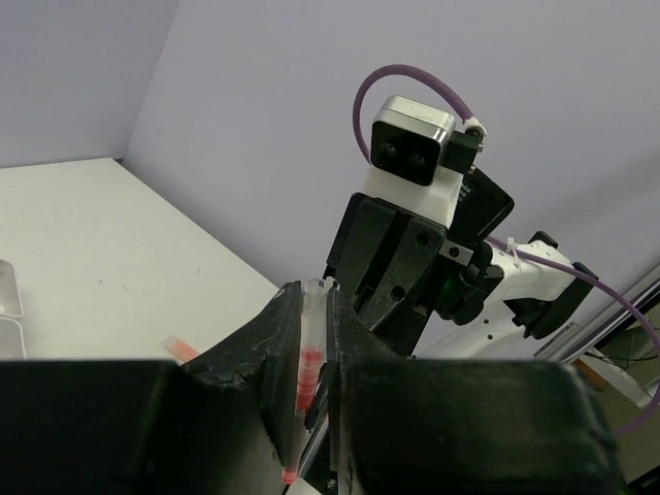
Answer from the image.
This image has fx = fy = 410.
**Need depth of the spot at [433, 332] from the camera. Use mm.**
I'd say 841 millimetres.

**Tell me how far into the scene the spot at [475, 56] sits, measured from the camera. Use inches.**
Depth: 26.1 inches.

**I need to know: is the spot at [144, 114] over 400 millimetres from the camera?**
yes

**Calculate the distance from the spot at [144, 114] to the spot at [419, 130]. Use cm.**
I'd say 87.2 centimetres.

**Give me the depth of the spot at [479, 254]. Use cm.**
It's about 34.6 centimetres away.

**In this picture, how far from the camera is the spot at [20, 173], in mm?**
Looks like 719 millimetres.

